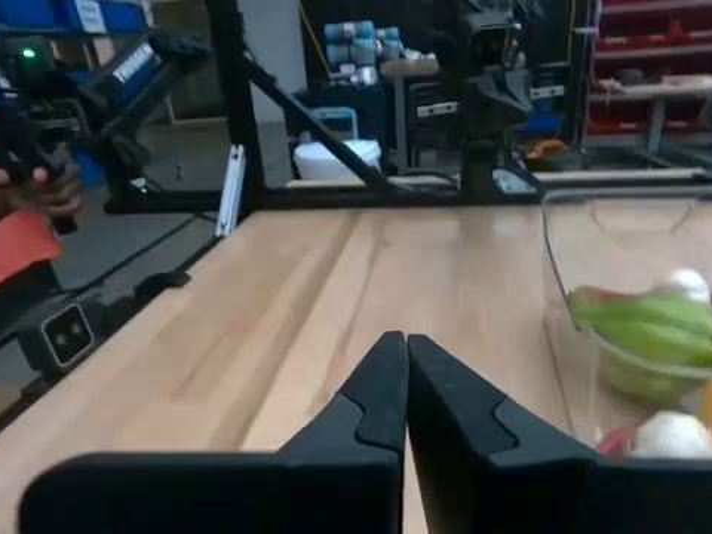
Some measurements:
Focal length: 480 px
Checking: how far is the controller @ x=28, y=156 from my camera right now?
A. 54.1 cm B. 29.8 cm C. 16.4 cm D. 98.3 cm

A. 54.1 cm

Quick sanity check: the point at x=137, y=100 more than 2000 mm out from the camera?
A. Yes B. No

B. No

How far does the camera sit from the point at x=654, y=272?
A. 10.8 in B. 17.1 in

B. 17.1 in

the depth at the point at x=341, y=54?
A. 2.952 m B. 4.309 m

A. 2.952 m

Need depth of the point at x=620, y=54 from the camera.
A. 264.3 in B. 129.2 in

B. 129.2 in

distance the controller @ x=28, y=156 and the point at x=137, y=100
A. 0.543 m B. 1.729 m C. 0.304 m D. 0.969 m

C. 0.304 m

